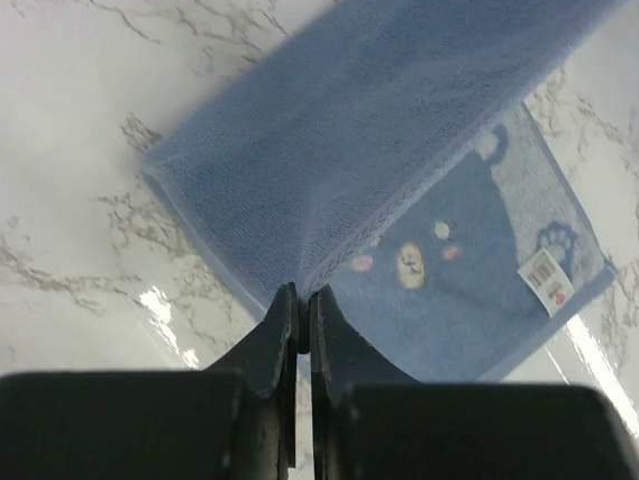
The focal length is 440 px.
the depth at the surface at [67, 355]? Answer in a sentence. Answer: The camera sees the surface at [67, 355] at a depth of 25.8 centimeters.
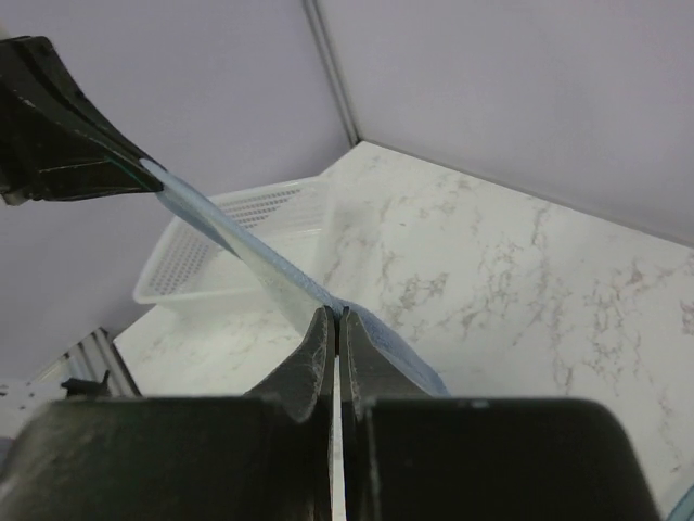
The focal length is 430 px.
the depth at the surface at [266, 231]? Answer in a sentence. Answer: The camera sees the surface at [266, 231] at a depth of 88.8 centimeters.
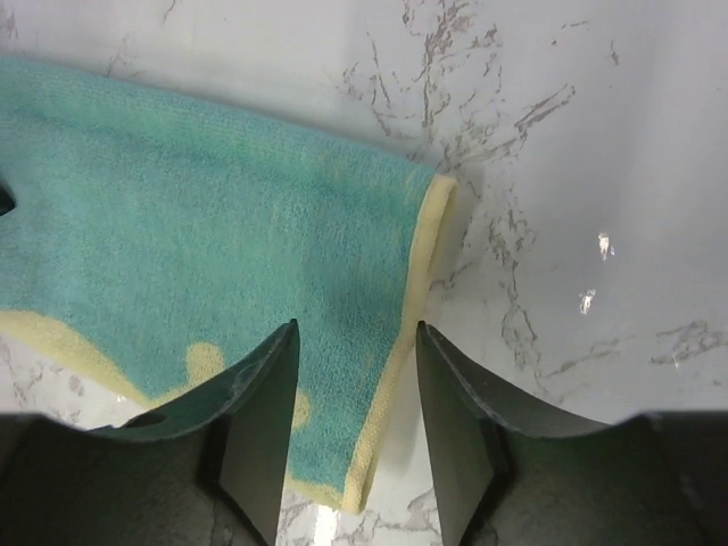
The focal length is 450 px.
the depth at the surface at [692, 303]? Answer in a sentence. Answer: The camera sees the surface at [692, 303] at a depth of 13.1 centimeters.
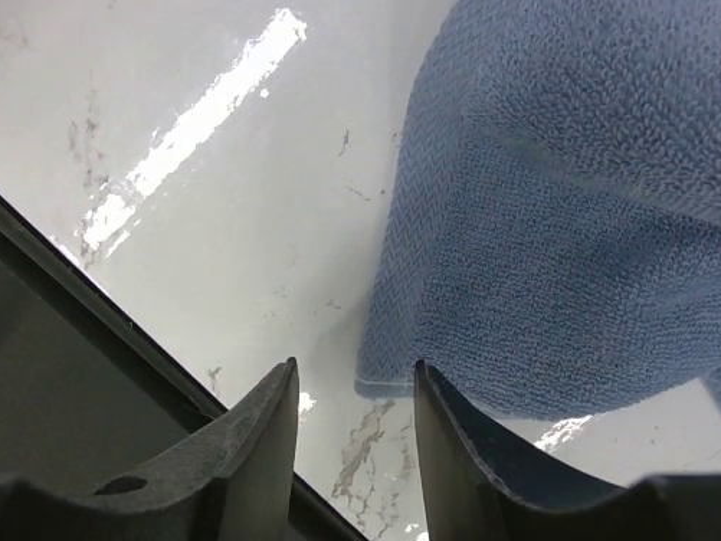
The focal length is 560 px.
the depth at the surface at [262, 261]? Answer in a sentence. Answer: The camera sees the surface at [262, 261] at a depth of 15.9 centimeters.
